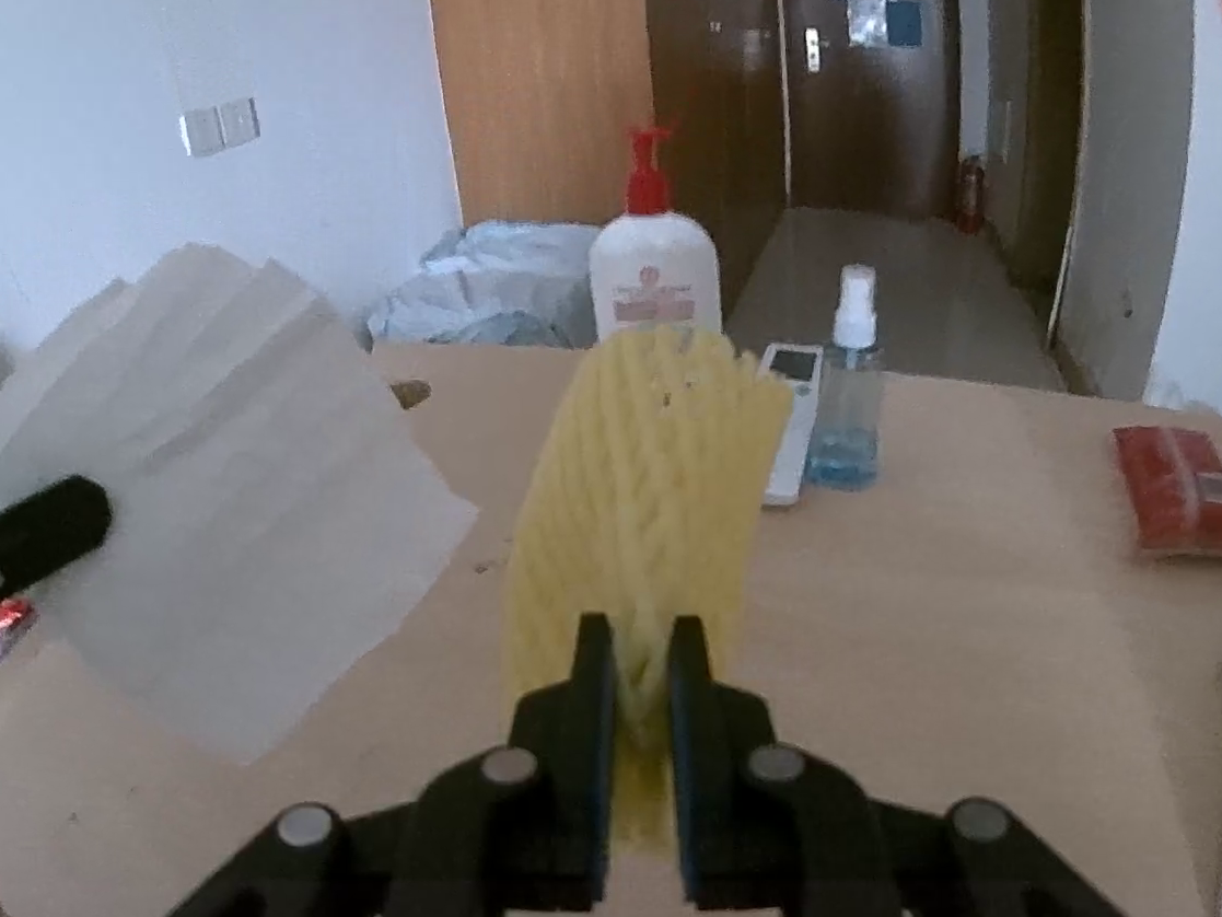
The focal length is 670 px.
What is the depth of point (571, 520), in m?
0.139
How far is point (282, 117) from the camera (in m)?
1.102
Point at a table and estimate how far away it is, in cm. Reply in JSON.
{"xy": [966, 593], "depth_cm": 30.5}
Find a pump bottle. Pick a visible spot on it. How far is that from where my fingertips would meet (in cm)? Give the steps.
Where the fingertips would meet: at (643, 646), depth ≈ 12.9 cm
Pump bottle: at (654, 276), depth ≈ 39.1 cm
Ahead = object depth - fingertip depth = 39.1 - 12.9 = 26.2 cm
Right of the fingertips ≈ 0.9 cm
Down from the fingertips ≈ -14.7 cm
Total distance = √(ahead² + right² + down²) = √(26.2² + 0.9² + (-14.7)²) = 30.1 cm
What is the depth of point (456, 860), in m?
0.061
